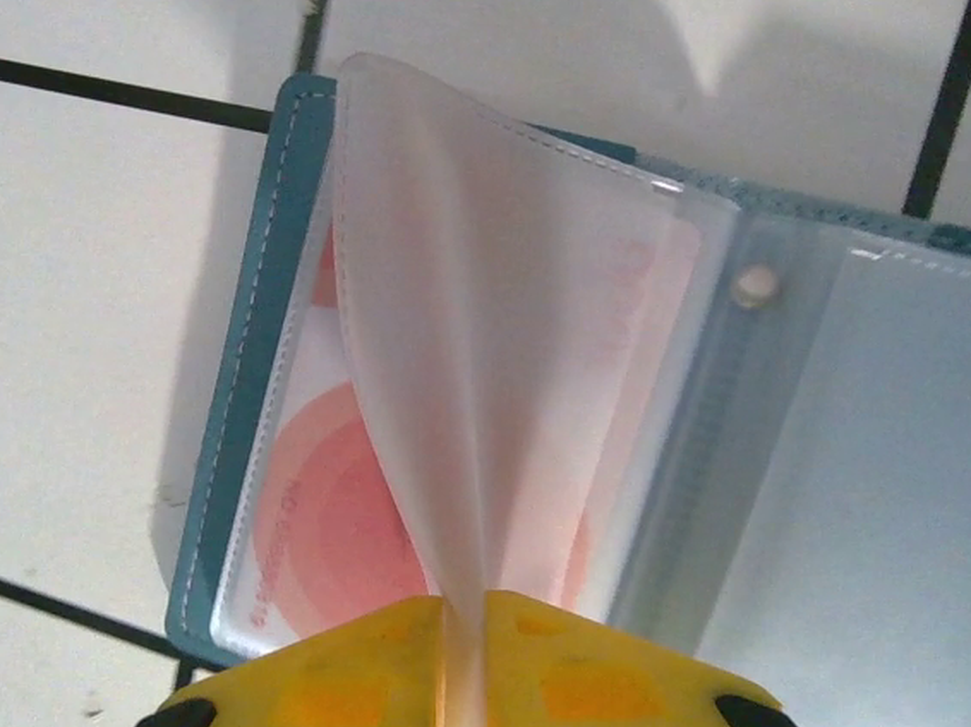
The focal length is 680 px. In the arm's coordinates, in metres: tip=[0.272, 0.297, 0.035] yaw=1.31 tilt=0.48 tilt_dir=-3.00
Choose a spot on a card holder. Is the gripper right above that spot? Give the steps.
Card holder: at (241, 424)
Spot straight below the gripper: (470, 609)
Offset right in the picture: about -0.041 m
Offset up in the picture: about 0.027 m
Picture right, in the arm's axes = (cos(yaw), sin(yaw)) = (cos(1.31), sin(1.31)) = (0.258, 0.966)
Picture up, in the arm's axes = (-sin(yaw), cos(yaw)) = (-0.966, 0.258)
Move = offset right * picture right + offset up * picture up = -0.041 * (0.258, 0.966) + 0.027 * (-0.966, 0.258) = (-0.037, -0.033) m
Goal = tip + move = (0.272, 0.297) + (-0.037, -0.033) = (0.235, 0.264) m
Distance to move = sqrt((-0.037)^2 + (-0.033)^2) = 0.050 m
Lined up (within 0.02 m)? 0.050 >= 0.02, so no
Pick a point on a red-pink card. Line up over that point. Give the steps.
Red-pink card: at (335, 535)
Spot straight below the gripper: (470, 609)
Offset right in the picture: about -0.023 m
Offset up in the picture: about 0.009 m
Picture right, in the arm's axes = (cos(yaw), sin(yaw)) = (cos(1.31), sin(1.31)) = (0.258, 0.966)
Picture up, in the arm's axes = (-sin(yaw), cos(yaw)) = (-0.966, 0.258)
Move = offset right * picture right + offset up * picture up = -0.023 * (0.258, 0.966) + 0.009 * (-0.966, 0.258) = (-0.015, -0.020) m
Goal = tip + move = (0.272, 0.297) + (-0.015, -0.020) = (0.257, 0.277) m
Distance to move = sqrt((-0.015)^2 + (-0.020)^2) = 0.025 m
Lined up before the move (within 0.02 m)? 0.025 >= 0.02, so no
